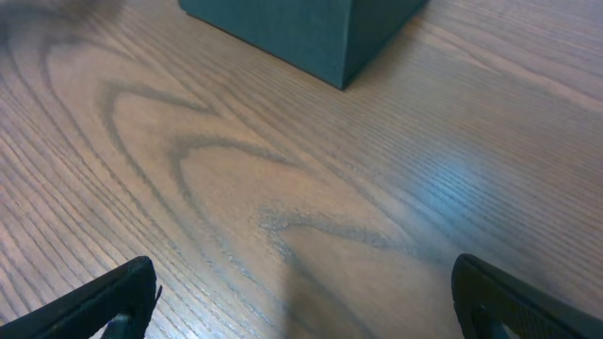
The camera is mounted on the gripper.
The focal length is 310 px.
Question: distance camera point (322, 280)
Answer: 18.1 centimeters

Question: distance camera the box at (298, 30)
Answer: 23.6 centimeters

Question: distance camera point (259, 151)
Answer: 23.0 centimeters

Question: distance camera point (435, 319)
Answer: 16.9 centimeters

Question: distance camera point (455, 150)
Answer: 22.6 centimeters

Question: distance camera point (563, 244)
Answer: 18.8 centimeters

